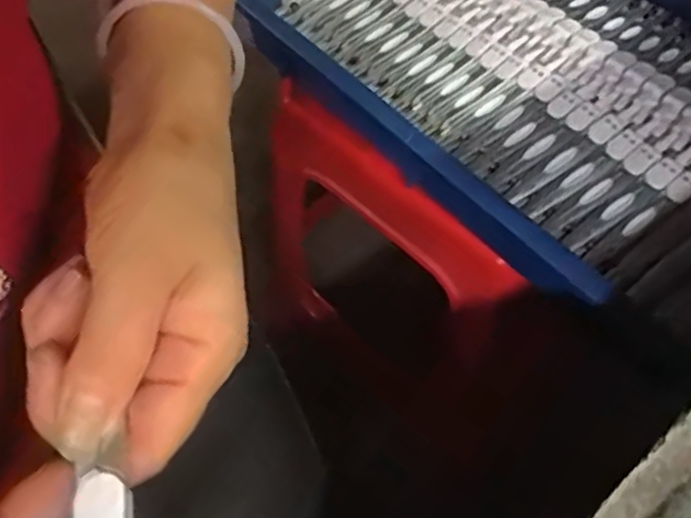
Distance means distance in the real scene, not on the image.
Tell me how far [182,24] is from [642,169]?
0.318 meters

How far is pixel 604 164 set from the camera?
45.2 centimetres

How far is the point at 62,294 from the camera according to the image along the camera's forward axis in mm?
219

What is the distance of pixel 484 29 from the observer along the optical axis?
0.503 meters

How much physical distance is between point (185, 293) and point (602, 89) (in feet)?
1.207

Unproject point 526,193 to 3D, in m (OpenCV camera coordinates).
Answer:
(0.120, -0.046, 0.451)

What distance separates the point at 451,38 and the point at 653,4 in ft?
0.543

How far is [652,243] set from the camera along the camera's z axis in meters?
0.430

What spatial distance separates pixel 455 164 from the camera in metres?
0.411

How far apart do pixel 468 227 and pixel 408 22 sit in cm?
17.5

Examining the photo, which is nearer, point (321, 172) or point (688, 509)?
point (688, 509)

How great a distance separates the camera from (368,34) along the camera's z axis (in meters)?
0.522

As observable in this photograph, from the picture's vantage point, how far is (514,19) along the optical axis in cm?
49.8

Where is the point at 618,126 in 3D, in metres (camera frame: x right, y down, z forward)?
(0.187, -0.092, 0.460)

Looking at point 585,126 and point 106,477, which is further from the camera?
point 585,126

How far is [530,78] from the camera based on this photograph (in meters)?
0.484

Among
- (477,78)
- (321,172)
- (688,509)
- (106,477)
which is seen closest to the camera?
(106,477)

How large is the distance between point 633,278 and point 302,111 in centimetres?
27.3

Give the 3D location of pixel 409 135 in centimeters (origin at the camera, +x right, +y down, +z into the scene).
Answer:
(4.1, -8.0, 42.6)

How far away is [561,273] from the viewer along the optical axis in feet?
1.231

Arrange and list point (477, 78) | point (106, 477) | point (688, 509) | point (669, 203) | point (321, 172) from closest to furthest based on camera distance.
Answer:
point (106, 477), point (688, 509), point (669, 203), point (477, 78), point (321, 172)

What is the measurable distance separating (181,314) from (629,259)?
0.308 meters

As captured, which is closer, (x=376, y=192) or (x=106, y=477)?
(x=106, y=477)
